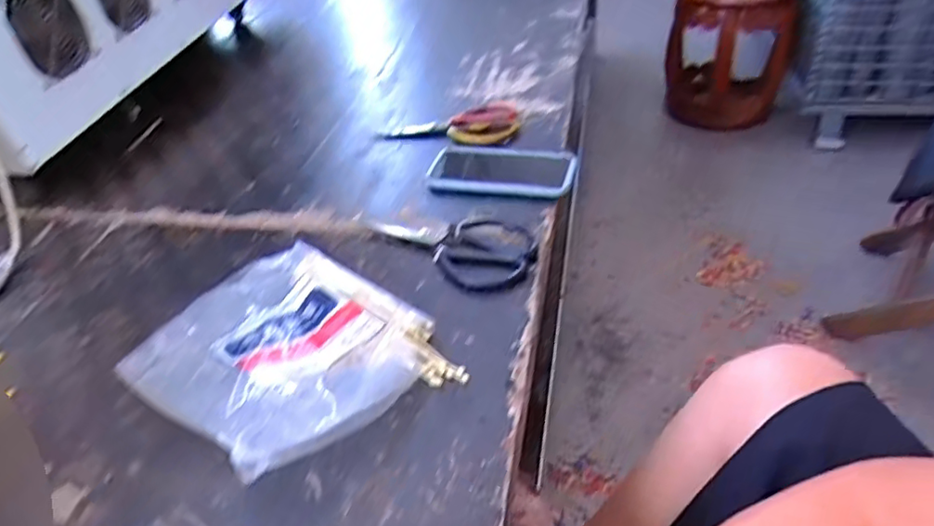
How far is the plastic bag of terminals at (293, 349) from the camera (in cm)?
51.3
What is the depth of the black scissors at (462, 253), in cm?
61.6
